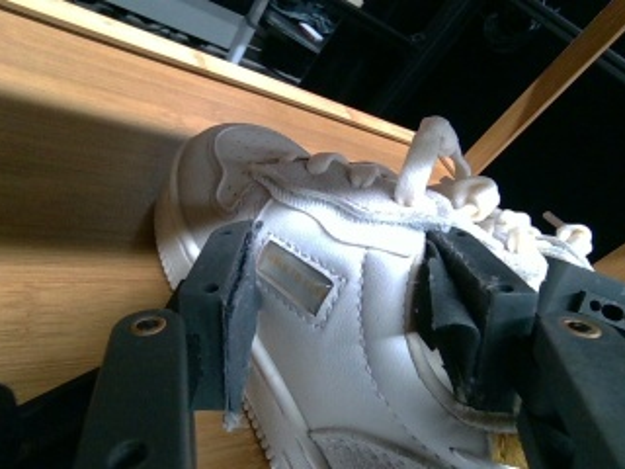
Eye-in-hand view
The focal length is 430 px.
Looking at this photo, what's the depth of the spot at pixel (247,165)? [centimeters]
13.6

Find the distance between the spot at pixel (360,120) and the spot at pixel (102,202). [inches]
9.0

